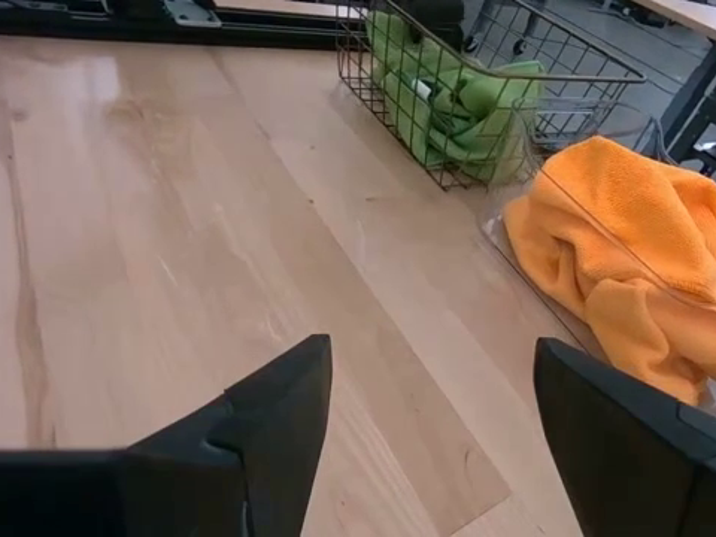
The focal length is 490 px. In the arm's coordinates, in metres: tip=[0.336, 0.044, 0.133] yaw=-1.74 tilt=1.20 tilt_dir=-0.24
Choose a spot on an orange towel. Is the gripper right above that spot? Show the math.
Orange towel: at (666, 223)
Where the gripper would land: below the picture
Gap right in the picture ≈ 0.182 m
Gap up in the picture ≈ 0.185 m
Picture right, in the arm's axes = (cos(yaw), sin(yaw)) = (cos(-1.74), sin(-1.74)) = (-0.168, -0.986)
Picture up, in the arm's axes = (-sin(yaw), cos(yaw)) = (0.986, -0.168)
Move = gap right × picture right + gap up × picture up = 0.182 × (-0.168, -0.986) + 0.185 × (0.986, -0.168) = (0.152, -0.211) m
Target = tip + move = (0.336, 0.044) + (0.152, -0.211) = (0.488, -0.167) m
Distance to move = √(0.152² + (-0.211)²) = 0.260 m
Lined up (within 0.02 m)? 0.260 ≥ 0.02, so no
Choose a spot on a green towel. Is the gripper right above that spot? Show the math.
Green towel: at (451, 126)
Where the gripper would land: below the picture
Gap right in the picture ≈ 0.063 m
Gap up in the picture ≈ 0.351 m
Picture right, in the arm's axes = (cos(yaw), sin(yaw)) = (cos(-1.74), sin(-1.74)) = (-0.168, -0.986)
Picture up, in the arm's axes = (-sin(yaw), cos(yaw)) = (0.986, -0.168)
Move = gap right × picture right + gap up × picture up = 0.063 × (-0.168, -0.986) + 0.351 × (0.986, -0.168) = (0.336, -0.121) m
Target = tip + move = (0.336, 0.044) + (0.336, -0.121) = (0.672, -0.077) m
Distance to move = √(0.336² + (-0.121)²) = 0.357 m
Lined up (within 0.02 m)? 0.357 ≥ 0.02, so no
